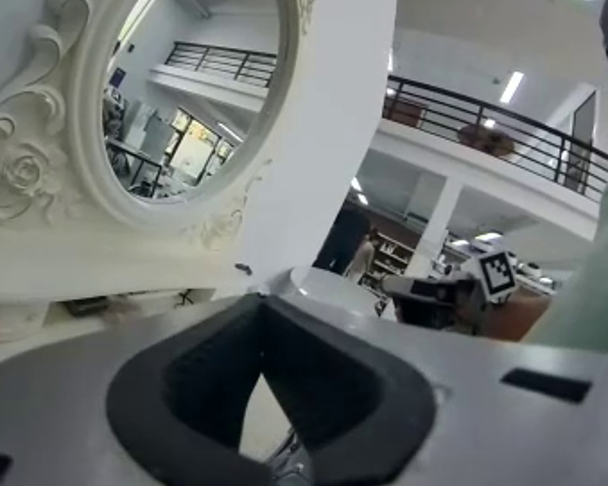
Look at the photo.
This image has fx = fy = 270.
Which of the point at column 34, row 61 and the point at column 241, row 97 is the camera farther from?
(A) the point at column 241, row 97
(B) the point at column 34, row 61
(A) the point at column 241, row 97

Which has the lower depth value, the point at column 271, row 259 or the point at column 174, row 302?
(A) the point at column 174, row 302
(B) the point at column 271, row 259
(A) the point at column 174, row 302

What's the distance to the point at column 508, row 196 from the camera position?
(A) 161.7 cm
(B) 233.1 cm
(C) 484.8 cm
(D) 336.2 cm
(D) 336.2 cm

How far into the scene is the point at column 173, row 17, counting from the camera?
(A) 15.6 cm
(B) 60.4 cm
(C) 30.7 cm
(C) 30.7 cm

i need the depth for the point at column 162, row 47
(A) 58.0 cm
(B) 102.1 cm
(C) 32.9 cm
(D) 179.8 cm
(C) 32.9 cm

What's the distance between the point at column 508, row 196 and the point at column 34, row 61?
(A) 204.5 cm
(B) 448.6 cm
(C) 2158.3 cm
(D) 984.0 cm
(B) 448.6 cm

Estimate how far the point at column 271, row 259 lies from the point at column 174, row 302 in the physical scene.
(A) 103.8 cm
(B) 67.6 cm
(C) 44.0 cm
(D) 28.6 cm
(B) 67.6 cm

